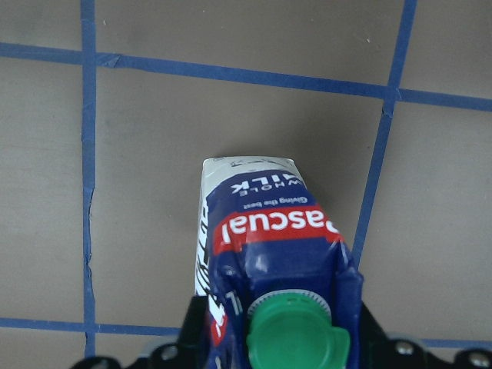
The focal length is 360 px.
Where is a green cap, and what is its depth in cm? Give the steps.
Pixel: (293, 334)
Opposite edges: (249, 330), (345, 330)
Apparent span = 345 − 249 = 96 px
True span ≈ 3.3 cm
Distance = focal length × true span / apparent span = 360 × 3.3 / 96 = 12.4 cm
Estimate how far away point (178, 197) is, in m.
0.303
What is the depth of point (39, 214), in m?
0.300
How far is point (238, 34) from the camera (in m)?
0.269
